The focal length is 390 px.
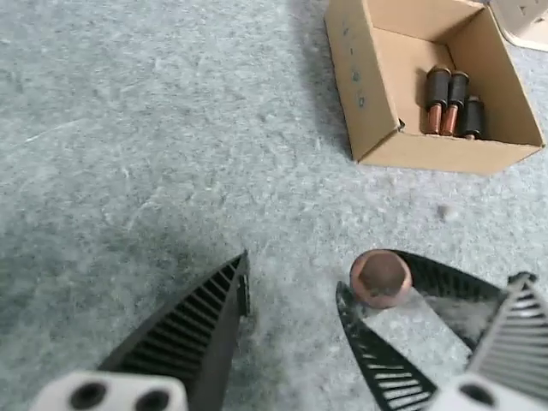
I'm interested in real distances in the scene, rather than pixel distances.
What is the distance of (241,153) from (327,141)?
7.1cm

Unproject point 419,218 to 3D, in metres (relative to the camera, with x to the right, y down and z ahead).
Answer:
(0.112, 0.011, 0.299)

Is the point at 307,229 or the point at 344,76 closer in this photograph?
the point at 307,229

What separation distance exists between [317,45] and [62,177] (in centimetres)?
22.8

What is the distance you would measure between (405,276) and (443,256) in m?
0.184

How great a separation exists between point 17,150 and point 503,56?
15.06 inches

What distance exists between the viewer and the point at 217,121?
265mm

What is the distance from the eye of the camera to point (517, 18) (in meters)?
0.440

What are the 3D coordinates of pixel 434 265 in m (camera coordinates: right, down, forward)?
(0.062, 0.023, 0.150)

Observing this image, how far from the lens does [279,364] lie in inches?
8.63

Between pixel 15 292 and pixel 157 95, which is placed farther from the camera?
pixel 157 95

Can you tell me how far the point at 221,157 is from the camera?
0.839ft

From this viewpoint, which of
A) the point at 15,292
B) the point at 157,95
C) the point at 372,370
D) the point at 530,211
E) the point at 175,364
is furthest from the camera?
the point at 530,211

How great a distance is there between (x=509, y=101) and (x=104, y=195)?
0.333 metres

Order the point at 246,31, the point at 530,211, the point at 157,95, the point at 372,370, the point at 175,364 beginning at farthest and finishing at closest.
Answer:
the point at 530,211 > the point at 246,31 > the point at 157,95 > the point at 372,370 > the point at 175,364

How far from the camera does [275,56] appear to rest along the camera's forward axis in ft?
1.014

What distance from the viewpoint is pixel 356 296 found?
138 millimetres

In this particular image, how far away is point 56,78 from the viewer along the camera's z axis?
0.770 feet

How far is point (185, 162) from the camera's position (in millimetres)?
245

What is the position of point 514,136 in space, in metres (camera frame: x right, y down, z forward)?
(0.204, -0.058, 0.331)

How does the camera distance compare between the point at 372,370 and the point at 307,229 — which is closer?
the point at 372,370

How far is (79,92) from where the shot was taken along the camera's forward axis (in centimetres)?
23.7

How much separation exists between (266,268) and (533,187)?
28.7 cm
